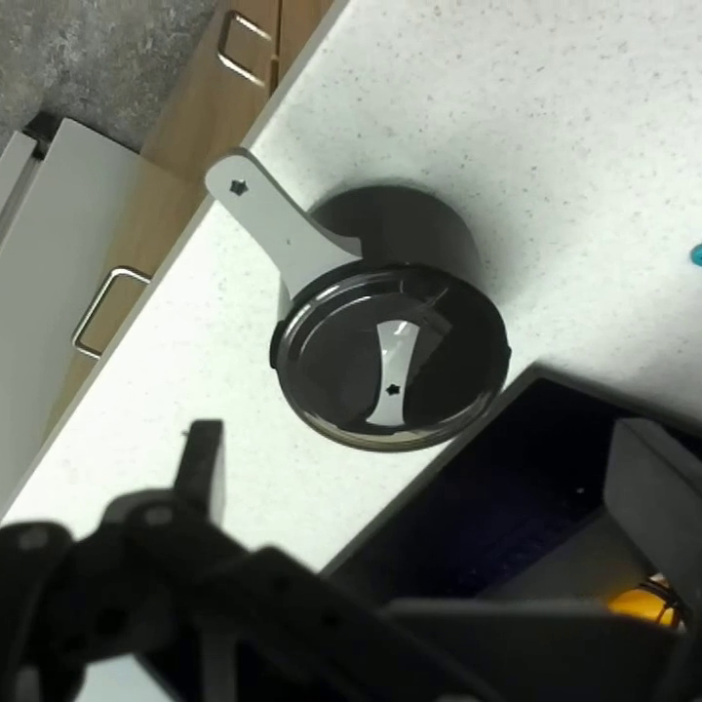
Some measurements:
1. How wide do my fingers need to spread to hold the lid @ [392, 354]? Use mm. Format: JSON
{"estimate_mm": 114}
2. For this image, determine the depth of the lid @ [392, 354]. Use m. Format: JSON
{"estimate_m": 0.334}
